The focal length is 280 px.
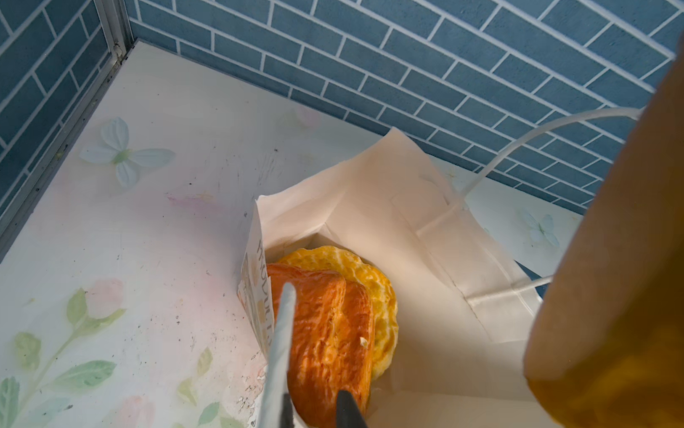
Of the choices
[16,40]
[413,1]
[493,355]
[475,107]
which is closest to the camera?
[493,355]

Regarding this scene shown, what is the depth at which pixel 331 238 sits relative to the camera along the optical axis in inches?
11.18

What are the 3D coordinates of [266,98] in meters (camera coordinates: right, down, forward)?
(-0.149, -0.203, 0.548)

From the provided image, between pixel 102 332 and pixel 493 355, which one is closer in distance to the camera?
pixel 493 355

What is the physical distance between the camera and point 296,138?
535 mm

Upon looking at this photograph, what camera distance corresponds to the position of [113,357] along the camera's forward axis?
285 mm

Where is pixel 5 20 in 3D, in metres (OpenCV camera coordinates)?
(-0.383, -0.207, 0.305)

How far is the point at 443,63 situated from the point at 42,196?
627 millimetres

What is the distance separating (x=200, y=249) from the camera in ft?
1.234

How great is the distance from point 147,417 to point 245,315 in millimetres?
144

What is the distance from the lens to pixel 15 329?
0.856 ft

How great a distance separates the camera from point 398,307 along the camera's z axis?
27.1 centimetres

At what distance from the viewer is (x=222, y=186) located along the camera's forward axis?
431 mm

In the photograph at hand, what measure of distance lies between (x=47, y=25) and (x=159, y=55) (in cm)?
15.1

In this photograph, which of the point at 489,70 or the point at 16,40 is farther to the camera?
the point at 489,70

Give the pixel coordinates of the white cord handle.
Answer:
(283, 336)

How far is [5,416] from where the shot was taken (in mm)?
229
